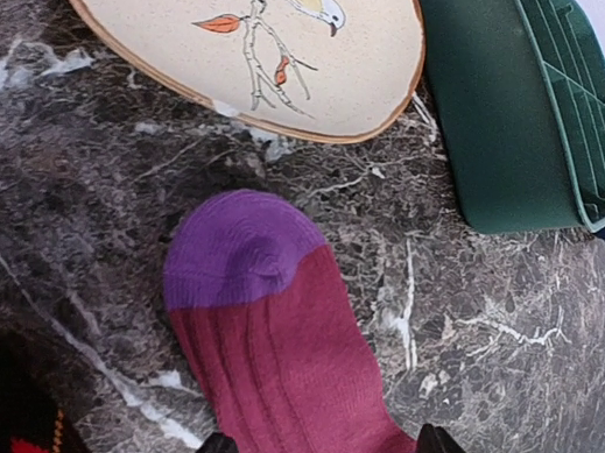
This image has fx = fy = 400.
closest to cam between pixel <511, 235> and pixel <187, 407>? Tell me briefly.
Of pixel <511, 235> and pixel <187, 407>, the lower depth value goes to pixel <187, 407>.
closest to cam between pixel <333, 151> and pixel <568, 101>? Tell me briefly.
Of pixel <333, 151> and pixel <568, 101>, the lower depth value goes to pixel <333, 151>.
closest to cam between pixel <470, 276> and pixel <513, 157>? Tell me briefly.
Of pixel <470, 276> and pixel <513, 157>, the lower depth value goes to pixel <513, 157>.
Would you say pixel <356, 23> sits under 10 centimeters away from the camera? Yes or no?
No
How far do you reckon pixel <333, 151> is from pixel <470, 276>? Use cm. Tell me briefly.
Measured point to point, pixel <333, 151> and pixel <470, 276> are 12.7 centimeters apart.
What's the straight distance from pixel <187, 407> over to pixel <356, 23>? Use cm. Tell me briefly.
The direct distance between pixel <187, 407> and pixel <356, 23> works out to 20.5 centimeters.
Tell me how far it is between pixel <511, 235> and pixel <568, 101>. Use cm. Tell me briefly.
distance from pixel <511, 235> to pixel <568, 101> is roughly 12.1 centimeters
